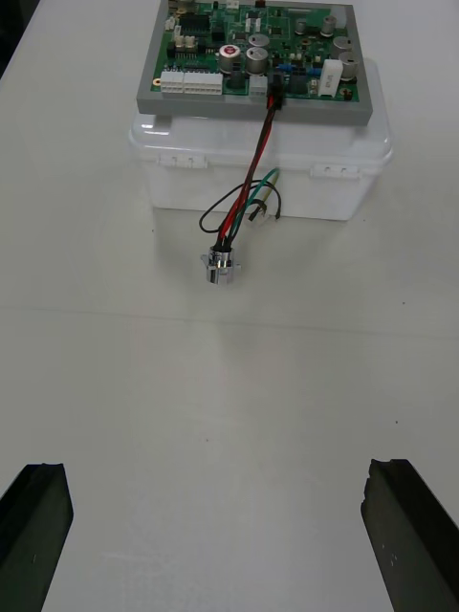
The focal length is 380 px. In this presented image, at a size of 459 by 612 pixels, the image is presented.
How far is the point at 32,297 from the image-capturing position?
0.38 metres

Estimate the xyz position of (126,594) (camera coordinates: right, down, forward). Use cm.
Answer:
(-7.4, 21.7, 27.7)

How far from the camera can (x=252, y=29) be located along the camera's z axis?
0.34 m

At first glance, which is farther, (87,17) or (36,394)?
(87,17)

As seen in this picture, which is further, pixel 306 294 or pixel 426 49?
pixel 426 49

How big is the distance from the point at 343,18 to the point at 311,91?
0.359ft

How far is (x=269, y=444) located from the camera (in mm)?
326

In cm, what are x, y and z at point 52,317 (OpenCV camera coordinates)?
(-17.4, 1.3, 37.3)

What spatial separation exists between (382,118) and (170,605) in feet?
1.45

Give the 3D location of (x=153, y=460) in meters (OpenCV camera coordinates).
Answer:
(-0.062, 0.133, 0.318)

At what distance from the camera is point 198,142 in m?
0.34

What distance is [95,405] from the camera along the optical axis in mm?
336

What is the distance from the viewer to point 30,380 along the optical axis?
0.35 m

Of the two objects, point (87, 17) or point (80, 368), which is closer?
point (80, 368)

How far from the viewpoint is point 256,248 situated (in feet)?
1.36

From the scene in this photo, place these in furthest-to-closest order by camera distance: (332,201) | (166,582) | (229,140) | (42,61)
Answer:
(42,61) → (332,201) → (229,140) → (166,582)

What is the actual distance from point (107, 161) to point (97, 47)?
0.24m

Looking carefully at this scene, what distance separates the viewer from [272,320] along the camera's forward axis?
37.7 cm

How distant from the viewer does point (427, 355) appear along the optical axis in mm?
365

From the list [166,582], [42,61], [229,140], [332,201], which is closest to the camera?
[166,582]

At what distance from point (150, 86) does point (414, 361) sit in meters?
0.35

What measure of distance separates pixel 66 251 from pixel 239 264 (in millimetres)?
189

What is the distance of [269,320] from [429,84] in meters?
0.47
